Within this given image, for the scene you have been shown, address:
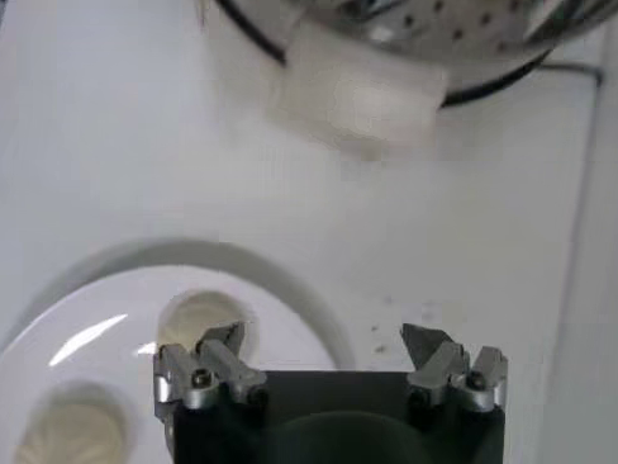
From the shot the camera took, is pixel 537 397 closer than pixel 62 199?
No

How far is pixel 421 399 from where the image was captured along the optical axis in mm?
149

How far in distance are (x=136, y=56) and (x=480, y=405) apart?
38.0 cm

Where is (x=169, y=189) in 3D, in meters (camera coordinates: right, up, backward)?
(-0.125, 0.038, -0.369)

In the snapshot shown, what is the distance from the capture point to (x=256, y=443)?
0.127m

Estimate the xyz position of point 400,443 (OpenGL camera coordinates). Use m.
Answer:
(0.028, -0.064, -0.125)

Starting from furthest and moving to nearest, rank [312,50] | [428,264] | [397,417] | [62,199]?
[428,264] → [62,199] → [312,50] → [397,417]

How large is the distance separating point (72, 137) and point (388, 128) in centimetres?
27.4

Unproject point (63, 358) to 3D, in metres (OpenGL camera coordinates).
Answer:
(-0.204, -0.105, -0.339)

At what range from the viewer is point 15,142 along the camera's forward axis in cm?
35.2

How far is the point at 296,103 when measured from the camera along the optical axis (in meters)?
0.257

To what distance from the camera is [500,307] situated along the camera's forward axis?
1.345 ft

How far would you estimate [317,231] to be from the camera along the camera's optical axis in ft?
1.268

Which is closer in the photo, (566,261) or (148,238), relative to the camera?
(148,238)

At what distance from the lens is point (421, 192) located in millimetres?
404

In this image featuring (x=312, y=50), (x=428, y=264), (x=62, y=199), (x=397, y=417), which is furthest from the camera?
(x=428, y=264)

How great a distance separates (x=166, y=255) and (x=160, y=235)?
0.062 ft

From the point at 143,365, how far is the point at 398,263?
0.247 m

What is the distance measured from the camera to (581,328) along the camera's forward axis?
16.56 inches

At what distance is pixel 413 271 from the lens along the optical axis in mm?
399

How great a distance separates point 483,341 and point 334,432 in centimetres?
32.4

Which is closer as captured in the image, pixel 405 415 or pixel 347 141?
pixel 405 415

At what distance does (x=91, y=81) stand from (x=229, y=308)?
0.235m
